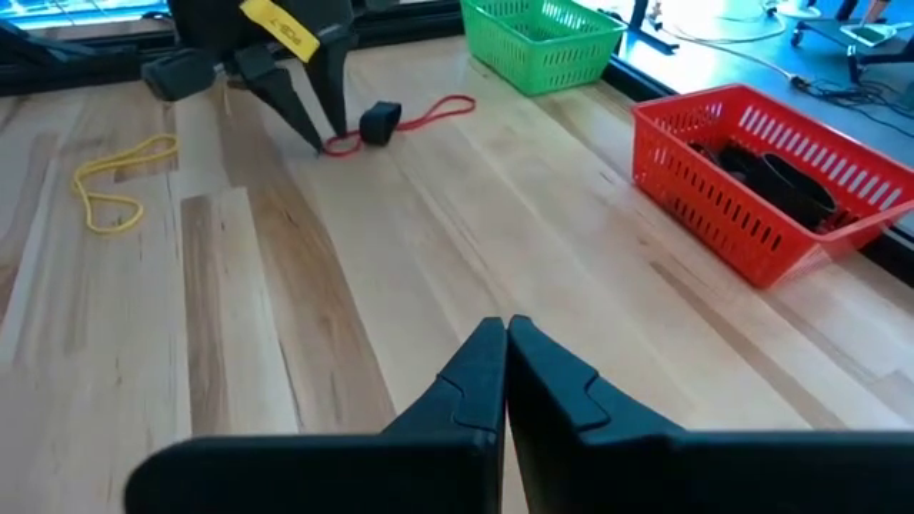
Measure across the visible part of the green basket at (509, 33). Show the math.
True size: about 14.9 cm
Opposite edges: (470, 47), (613, 47)
Size in pixels = 613 - 470 = 143 px
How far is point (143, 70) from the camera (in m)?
0.271
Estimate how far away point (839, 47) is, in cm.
268.6
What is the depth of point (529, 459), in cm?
7.9
